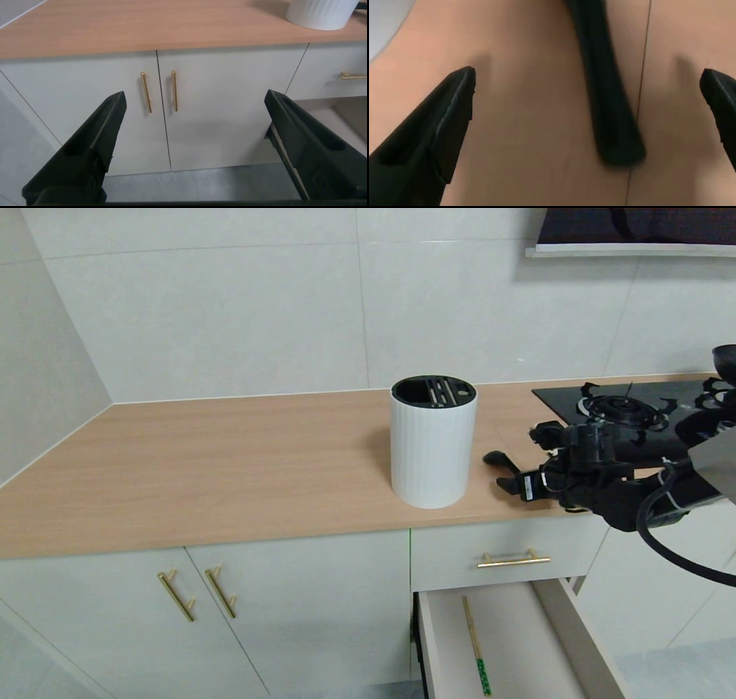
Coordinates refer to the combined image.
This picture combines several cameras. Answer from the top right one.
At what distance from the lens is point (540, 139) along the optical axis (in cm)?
16.0

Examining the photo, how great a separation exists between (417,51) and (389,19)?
0.076 feet

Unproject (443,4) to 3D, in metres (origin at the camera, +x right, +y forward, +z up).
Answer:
(-0.067, 0.185, 0.060)

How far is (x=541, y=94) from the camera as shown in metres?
0.168

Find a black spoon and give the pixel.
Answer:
[592,56]

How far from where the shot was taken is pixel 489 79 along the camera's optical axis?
170 millimetres

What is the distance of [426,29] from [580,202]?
0.432 feet

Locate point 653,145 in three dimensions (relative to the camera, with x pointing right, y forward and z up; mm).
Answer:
(54, 159, -22)

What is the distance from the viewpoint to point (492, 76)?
0.561 ft

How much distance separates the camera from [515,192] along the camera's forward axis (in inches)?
6.00

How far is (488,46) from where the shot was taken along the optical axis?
177 millimetres

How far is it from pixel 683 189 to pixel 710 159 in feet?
0.077

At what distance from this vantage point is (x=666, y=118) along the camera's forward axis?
0.164 meters

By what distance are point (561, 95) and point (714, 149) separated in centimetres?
8.8

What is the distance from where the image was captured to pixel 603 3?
6.53 inches
